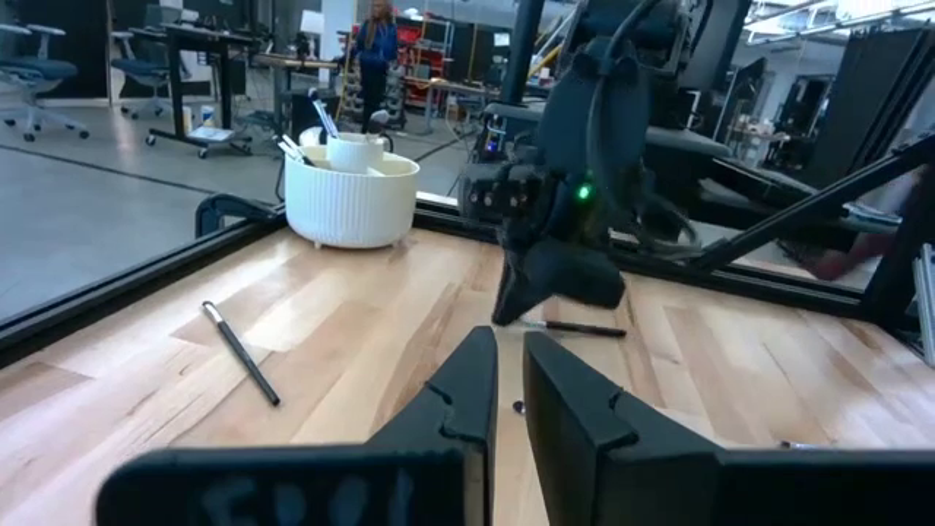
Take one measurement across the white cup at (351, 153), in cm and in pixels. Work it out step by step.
True span ≈ 5.9 cm
Endpoints: (327, 153), (383, 153)
Span in pixels = 383 − 327 = 56 px
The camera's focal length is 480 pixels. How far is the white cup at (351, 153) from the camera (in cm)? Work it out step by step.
Depth = focal length × true span ÷ span in pixels = 480 × 5.9 ÷ 56 = 50.6 cm
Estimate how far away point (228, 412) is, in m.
0.28
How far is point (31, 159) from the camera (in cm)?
312.0
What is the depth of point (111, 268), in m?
2.03
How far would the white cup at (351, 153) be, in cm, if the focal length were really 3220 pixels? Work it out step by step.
Depth = focal length × true span ÷ span in pixels = 3220 × 5.9 ÷ 56 = 339.2 cm
